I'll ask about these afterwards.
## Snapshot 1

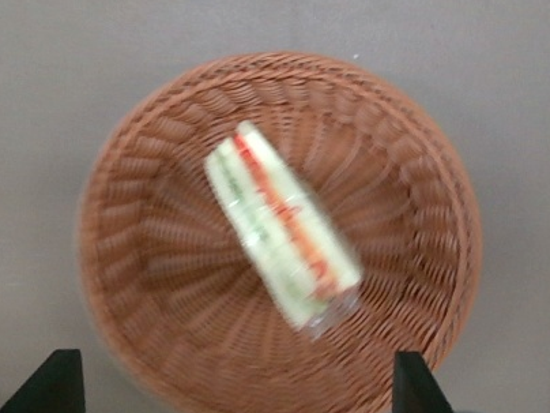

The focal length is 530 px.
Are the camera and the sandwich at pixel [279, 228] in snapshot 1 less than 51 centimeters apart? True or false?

true

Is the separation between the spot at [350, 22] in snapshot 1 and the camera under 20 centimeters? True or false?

false

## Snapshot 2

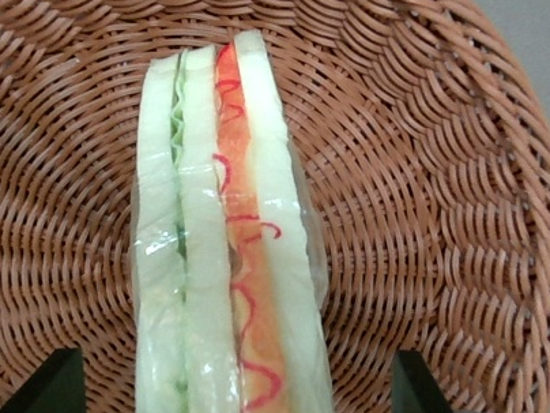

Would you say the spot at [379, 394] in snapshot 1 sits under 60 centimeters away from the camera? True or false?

true

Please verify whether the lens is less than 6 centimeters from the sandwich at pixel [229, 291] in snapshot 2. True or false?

false

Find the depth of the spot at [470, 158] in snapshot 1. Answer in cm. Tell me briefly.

Approximately 41.6 centimeters.

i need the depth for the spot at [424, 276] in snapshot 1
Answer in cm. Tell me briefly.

Looks like 41.2 centimeters.

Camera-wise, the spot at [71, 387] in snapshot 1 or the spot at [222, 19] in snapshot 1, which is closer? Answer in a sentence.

The spot at [71, 387] in snapshot 1 is the nearer one.

